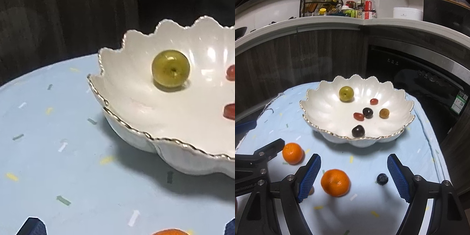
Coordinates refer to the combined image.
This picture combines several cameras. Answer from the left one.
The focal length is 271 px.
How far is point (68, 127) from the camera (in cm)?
31.0
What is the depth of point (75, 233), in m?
0.21
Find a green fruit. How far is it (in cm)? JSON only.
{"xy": [169, 69], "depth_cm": 31.3}
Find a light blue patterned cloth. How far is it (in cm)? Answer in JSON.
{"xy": [49, 157], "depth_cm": 27.4}
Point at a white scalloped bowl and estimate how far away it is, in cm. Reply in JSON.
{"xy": [173, 154], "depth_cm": 18.7}
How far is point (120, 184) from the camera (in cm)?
24.4
